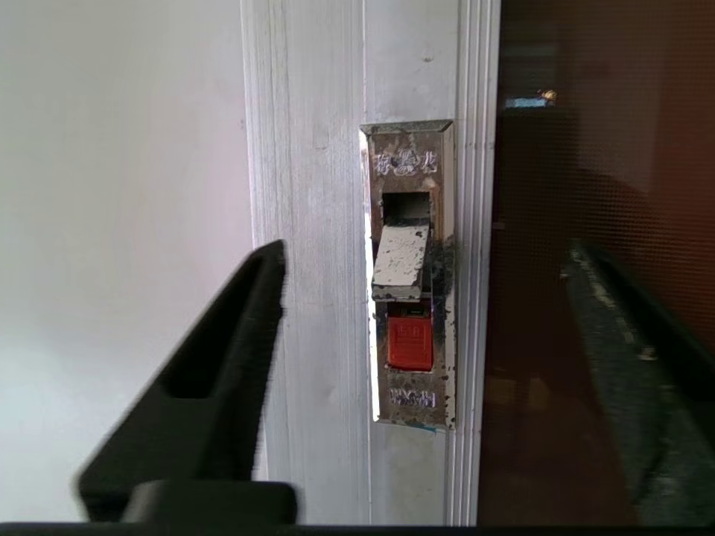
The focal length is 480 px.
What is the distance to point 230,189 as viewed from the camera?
38.8cm

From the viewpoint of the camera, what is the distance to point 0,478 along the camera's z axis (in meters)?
0.56

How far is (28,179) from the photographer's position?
0.45 m

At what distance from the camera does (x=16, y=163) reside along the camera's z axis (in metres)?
0.45

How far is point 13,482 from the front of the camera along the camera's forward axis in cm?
55.3

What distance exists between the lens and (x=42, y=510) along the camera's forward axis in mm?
550

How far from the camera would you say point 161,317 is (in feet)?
1.44
